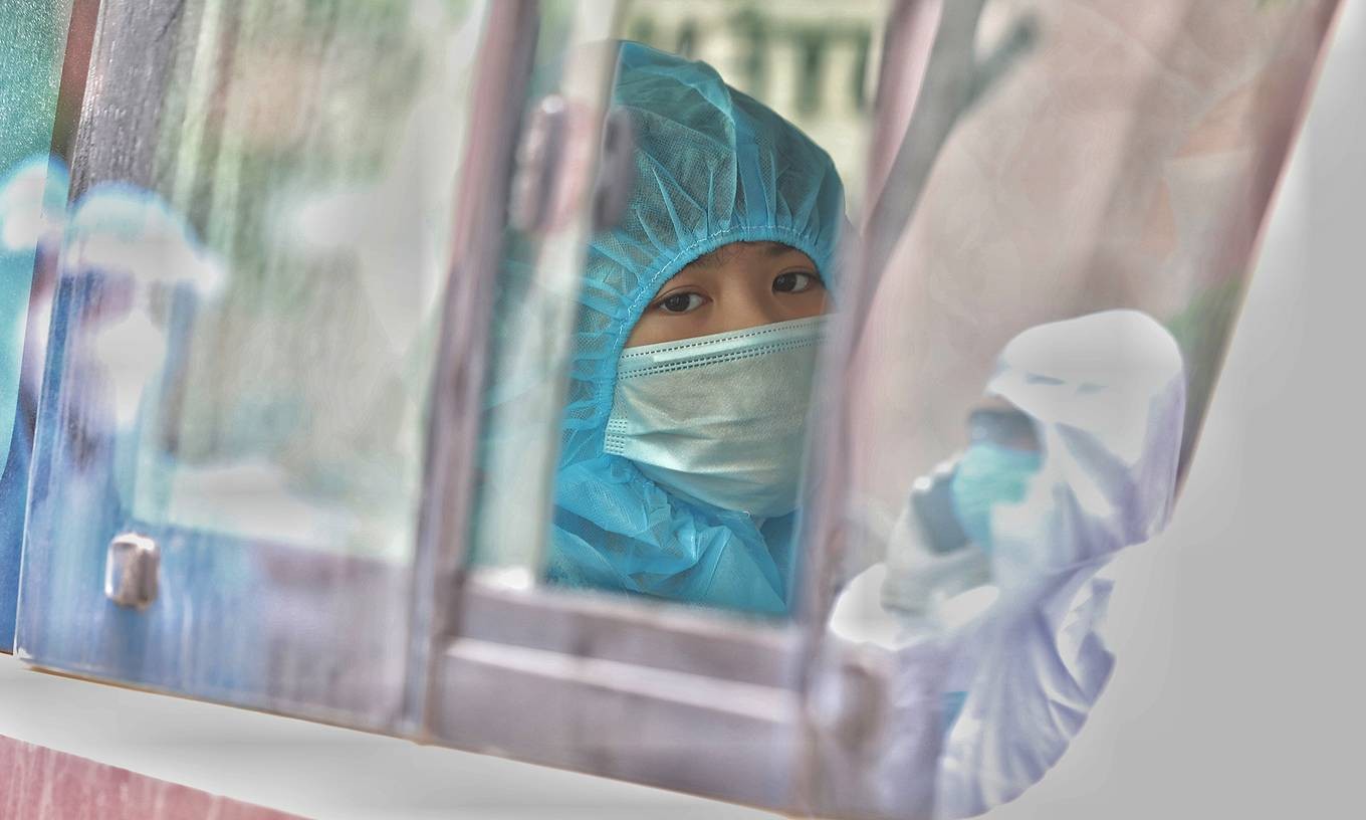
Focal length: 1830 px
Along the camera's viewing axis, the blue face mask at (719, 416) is 36.8 inches out.
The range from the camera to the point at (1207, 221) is 24.6 inches.
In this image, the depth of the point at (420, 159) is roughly 29.3 inches.
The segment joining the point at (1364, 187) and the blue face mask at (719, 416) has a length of 15.6 inches.
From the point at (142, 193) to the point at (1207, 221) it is 18.0 inches.
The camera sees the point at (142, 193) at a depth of 31.7 inches.
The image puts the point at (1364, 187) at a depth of 24.0 inches.
